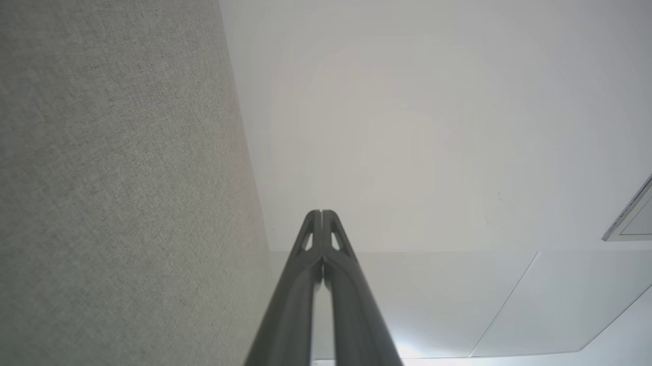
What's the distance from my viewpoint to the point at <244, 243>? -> Approx. 36.4cm.
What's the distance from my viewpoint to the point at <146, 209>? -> Approx. 17.2cm.
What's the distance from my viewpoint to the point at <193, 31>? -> Approx. 23.4cm.
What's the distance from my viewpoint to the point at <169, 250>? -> Approx. 19.6cm.
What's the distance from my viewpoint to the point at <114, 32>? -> Approx. 14.4cm.
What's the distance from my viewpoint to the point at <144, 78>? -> Approx. 17.0cm.
